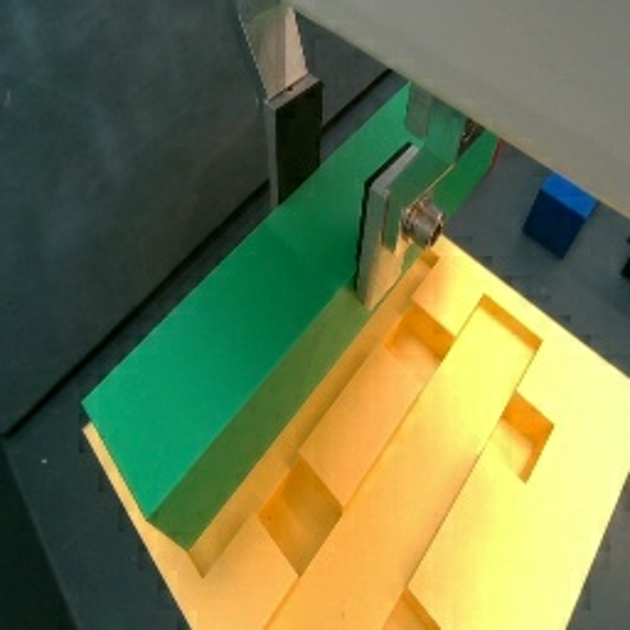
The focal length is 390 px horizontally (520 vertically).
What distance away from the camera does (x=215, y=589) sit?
0.18 m

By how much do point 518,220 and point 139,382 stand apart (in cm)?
33.5

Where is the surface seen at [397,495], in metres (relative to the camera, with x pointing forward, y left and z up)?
(0.206, -0.048, -0.072)

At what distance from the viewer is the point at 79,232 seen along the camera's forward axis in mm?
291

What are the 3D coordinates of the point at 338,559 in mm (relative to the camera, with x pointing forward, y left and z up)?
(195, -16, -92)

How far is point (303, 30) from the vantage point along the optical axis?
1.237 feet

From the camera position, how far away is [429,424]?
22.1 cm

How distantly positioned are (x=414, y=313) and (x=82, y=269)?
0.25 metres

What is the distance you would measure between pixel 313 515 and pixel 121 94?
0.903ft

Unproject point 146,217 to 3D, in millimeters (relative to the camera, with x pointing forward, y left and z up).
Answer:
(315, 132, 62)

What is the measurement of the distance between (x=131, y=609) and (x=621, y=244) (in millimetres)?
419

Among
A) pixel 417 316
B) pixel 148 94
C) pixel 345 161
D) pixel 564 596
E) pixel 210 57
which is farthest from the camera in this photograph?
pixel 210 57

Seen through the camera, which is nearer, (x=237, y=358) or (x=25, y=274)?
(x=237, y=358)

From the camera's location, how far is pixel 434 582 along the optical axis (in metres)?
0.18

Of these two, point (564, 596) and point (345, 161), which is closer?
point (345, 161)

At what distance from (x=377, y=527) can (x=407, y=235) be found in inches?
5.37

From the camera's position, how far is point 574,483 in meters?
0.19

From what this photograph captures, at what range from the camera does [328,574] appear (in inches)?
7.55

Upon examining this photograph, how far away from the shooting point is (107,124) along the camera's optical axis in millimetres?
296

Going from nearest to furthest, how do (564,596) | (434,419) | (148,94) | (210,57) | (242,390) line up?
(242,390) → (564,596) → (434,419) → (148,94) → (210,57)

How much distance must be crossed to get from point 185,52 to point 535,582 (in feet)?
1.19

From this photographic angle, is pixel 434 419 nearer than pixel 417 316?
Yes

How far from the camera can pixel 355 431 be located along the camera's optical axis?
0.21 metres
